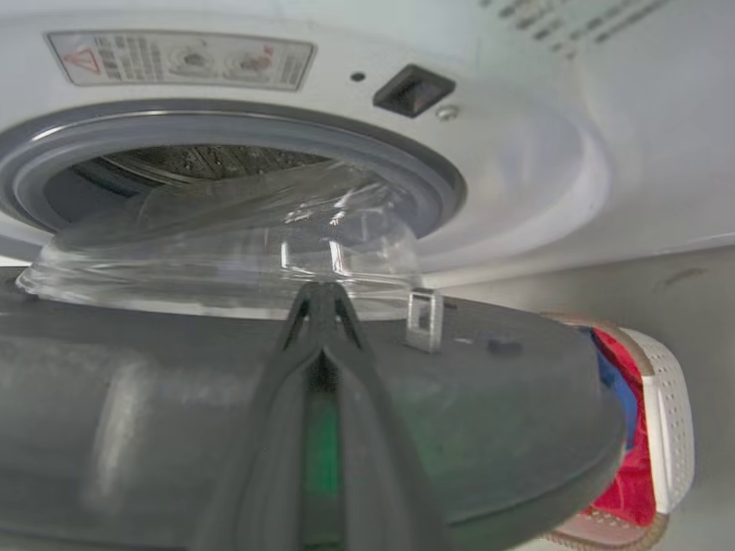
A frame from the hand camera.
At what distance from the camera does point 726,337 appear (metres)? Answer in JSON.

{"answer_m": 0.457}

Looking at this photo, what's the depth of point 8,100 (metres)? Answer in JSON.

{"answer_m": 0.115}

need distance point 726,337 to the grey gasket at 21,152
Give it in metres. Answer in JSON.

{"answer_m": 0.647}

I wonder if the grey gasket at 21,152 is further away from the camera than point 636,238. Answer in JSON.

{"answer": false}

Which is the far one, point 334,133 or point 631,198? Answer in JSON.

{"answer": "point 631,198"}

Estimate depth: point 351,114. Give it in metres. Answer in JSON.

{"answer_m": 0.159}

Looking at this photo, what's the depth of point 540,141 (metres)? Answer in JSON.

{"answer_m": 0.189}

